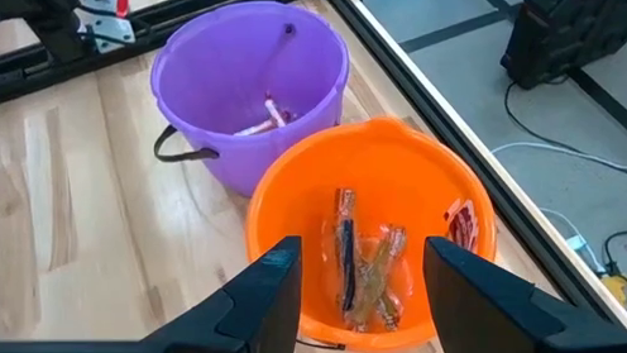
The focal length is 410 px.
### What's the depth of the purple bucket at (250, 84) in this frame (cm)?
Approx. 48.0 cm

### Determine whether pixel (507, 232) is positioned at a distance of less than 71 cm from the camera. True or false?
True

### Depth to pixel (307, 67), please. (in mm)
Approx. 444 mm

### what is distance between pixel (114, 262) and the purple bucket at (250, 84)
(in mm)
Approx. 240 mm

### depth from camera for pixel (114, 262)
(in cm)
Approx. 42.6 cm

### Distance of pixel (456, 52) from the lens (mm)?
Approx. 1729 mm

